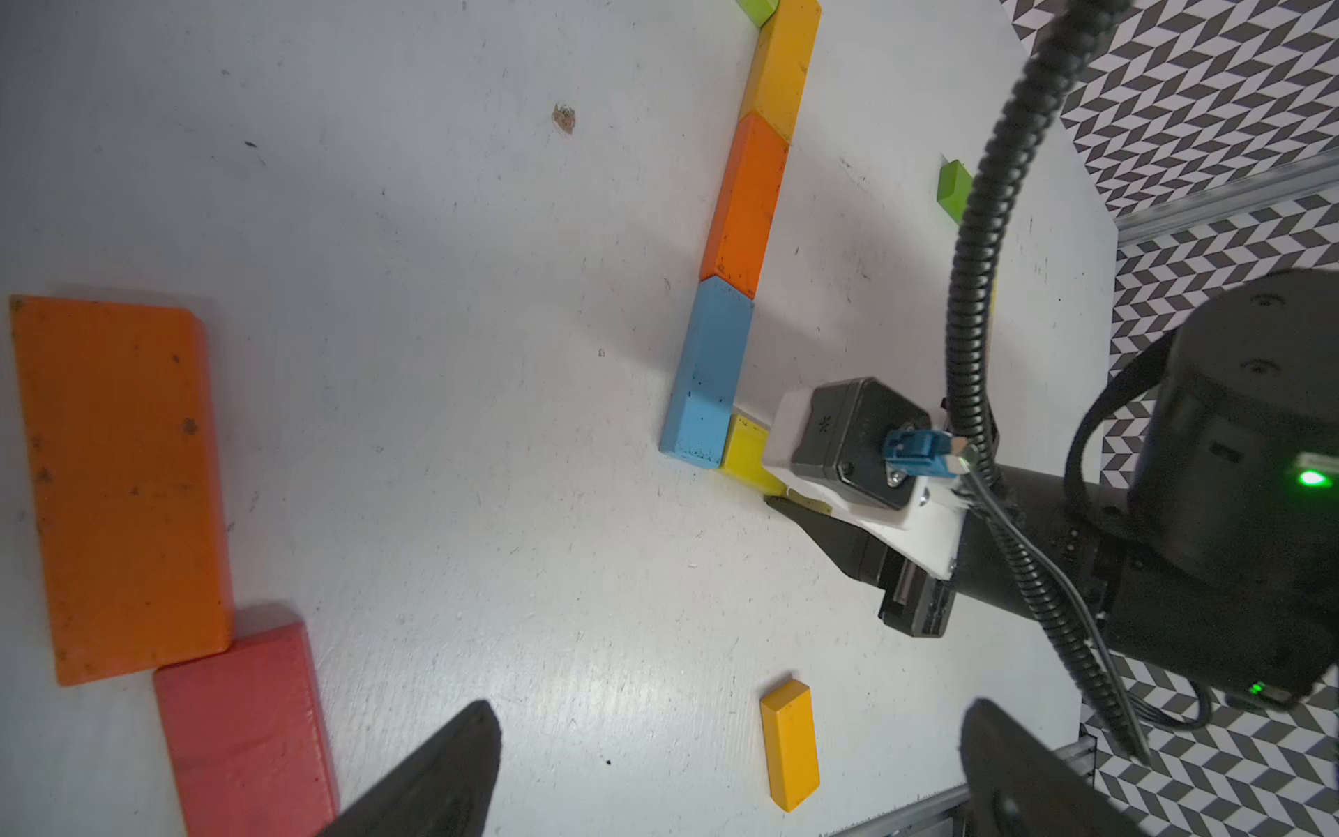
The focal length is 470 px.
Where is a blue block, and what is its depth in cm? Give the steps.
Location: (722, 309)
Edge pixels: (688, 462), (729, 284)
Span in the image = sqrt((729 - 688)^2 + (462 - 284)^2) = 183 px
Actual span ≈ 8.8 cm
Distance = focal length * actual span / span in the image = 470 * 8.8 / 183 = 22.6 cm
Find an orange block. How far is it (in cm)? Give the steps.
Location: (750, 187)
Edge pixels: (728, 282), (765, 122)
Span in the image = sqrt((765 - 728)^2 + (282 - 122)^2) = 164 px
Actual span ≈ 8.9 cm
Distance = focal length * actual span / span in the image = 470 * 8.9 / 164 = 25.5 cm
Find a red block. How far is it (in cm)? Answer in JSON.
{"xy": [239, 704], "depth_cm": 13.7}
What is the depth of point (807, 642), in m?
0.302
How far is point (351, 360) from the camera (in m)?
0.159
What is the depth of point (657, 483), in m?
0.234
